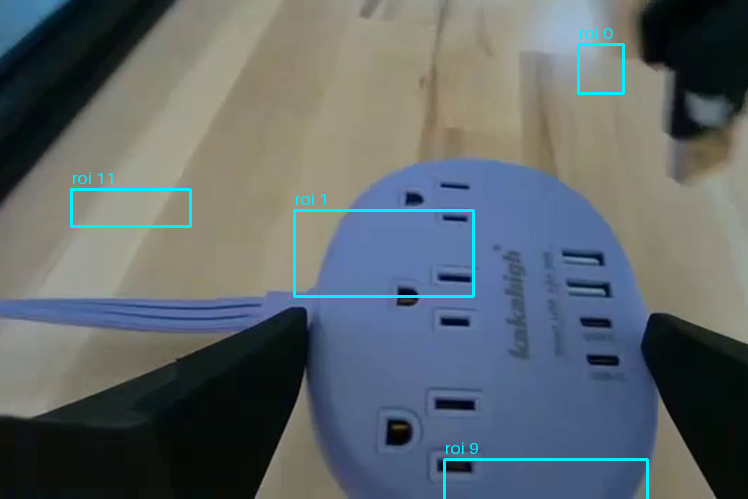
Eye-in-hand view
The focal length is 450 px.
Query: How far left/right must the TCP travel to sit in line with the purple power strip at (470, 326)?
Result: 0.1 in to the left.
